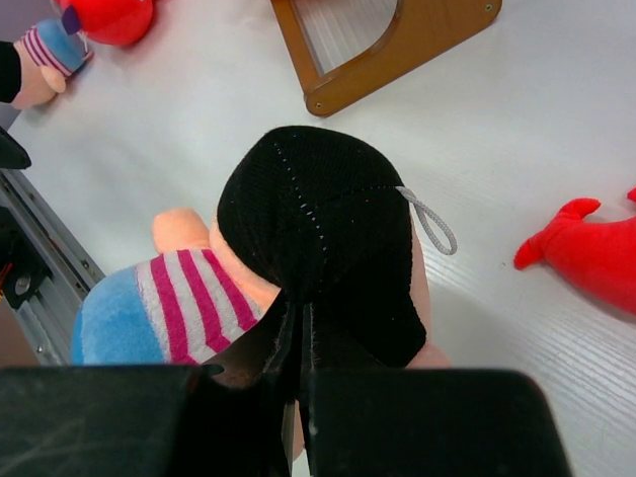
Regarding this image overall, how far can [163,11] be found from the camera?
609 millimetres

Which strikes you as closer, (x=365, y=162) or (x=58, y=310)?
(x=365, y=162)

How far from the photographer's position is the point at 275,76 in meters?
0.459

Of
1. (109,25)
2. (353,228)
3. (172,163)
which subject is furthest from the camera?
(109,25)

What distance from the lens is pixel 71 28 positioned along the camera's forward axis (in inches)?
21.07

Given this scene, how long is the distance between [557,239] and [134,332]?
0.258 metres

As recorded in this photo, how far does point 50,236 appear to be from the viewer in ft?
1.803

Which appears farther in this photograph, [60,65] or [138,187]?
[60,65]

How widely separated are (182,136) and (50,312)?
0.277 m

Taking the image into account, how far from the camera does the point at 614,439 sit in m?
0.235

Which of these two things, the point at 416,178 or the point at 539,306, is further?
the point at 416,178

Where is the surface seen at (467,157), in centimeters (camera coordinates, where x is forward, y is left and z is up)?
(33.1, -12.3, 6.7)

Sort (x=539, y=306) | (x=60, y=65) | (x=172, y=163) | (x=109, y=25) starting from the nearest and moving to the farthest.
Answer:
(x=539, y=306)
(x=172, y=163)
(x=109, y=25)
(x=60, y=65)

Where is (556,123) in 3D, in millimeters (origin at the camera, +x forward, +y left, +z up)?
(309, -185, 90)

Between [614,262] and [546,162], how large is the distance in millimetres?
101

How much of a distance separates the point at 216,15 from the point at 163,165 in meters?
0.228

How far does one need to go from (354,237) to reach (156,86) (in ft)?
1.735

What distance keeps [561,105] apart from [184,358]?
0.328m

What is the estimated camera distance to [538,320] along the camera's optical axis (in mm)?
271

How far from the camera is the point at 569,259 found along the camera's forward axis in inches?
10.01

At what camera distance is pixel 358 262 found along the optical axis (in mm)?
131

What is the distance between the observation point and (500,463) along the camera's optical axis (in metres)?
0.029

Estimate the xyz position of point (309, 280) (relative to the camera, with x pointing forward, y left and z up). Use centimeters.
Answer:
(12.3, 0.3, -1.3)
